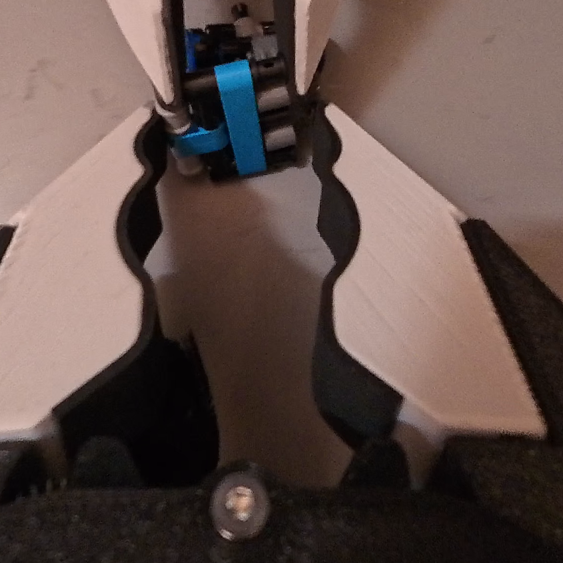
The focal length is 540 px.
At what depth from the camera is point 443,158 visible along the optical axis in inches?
6.19

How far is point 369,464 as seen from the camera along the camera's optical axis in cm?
6.5

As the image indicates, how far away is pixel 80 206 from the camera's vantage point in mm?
93

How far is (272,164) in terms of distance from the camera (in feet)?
0.48

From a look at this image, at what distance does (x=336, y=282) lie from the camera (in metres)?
0.08

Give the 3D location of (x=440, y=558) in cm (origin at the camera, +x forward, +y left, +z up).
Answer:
(5.6, -1.4, -2.3)

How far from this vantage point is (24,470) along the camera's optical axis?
0.209 ft

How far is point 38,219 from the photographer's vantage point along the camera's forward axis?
90 millimetres

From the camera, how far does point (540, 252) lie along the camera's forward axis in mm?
159

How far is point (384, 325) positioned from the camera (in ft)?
0.26
